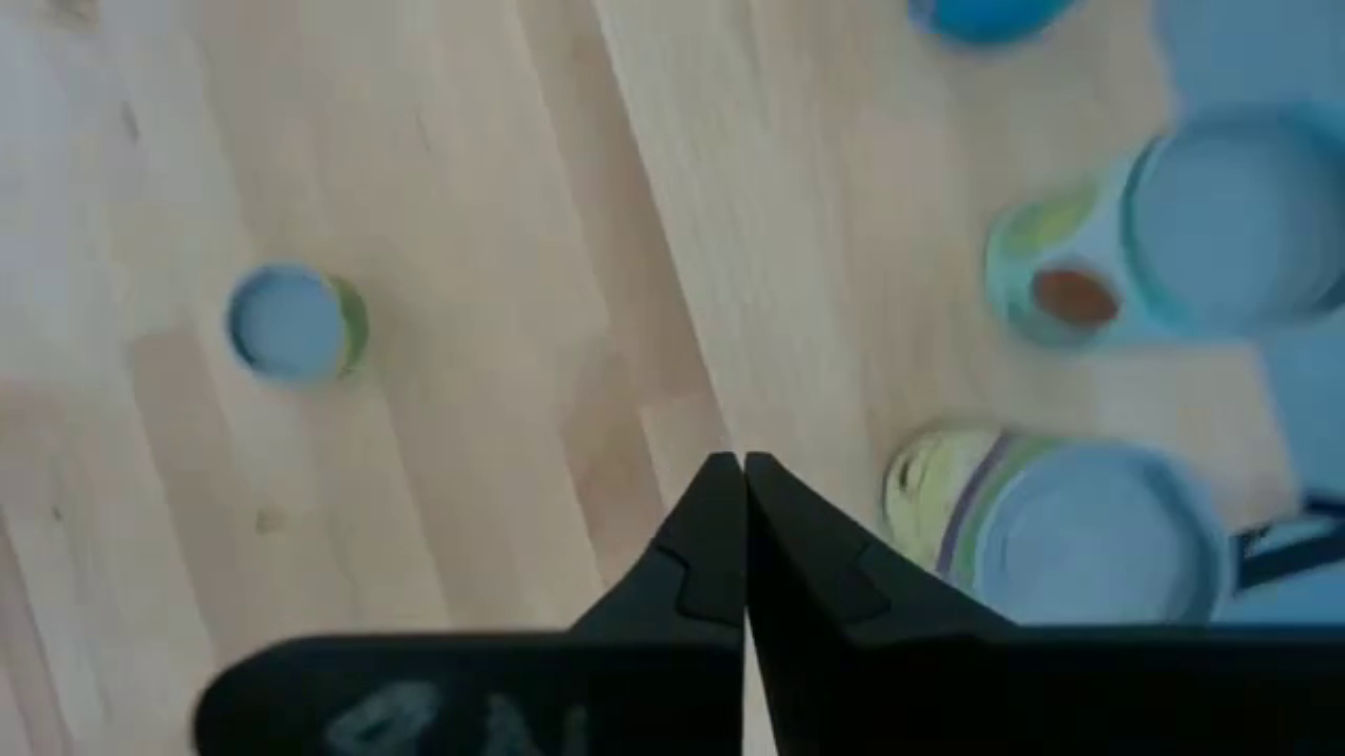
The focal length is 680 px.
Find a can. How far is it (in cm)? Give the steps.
Position in the image: (297, 316)
Edge pixels: (297, 265), (297, 383)
Size in pixels = 383 - 265 = 118 px
Physical size ≈ 6.5 cm
Distance from the camera = focal length * physical size / size in pixels = 680 * 6.5 / 118 = 37.5 cm
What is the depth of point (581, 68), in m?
0.398
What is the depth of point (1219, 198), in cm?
17.2
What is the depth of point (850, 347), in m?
0.252
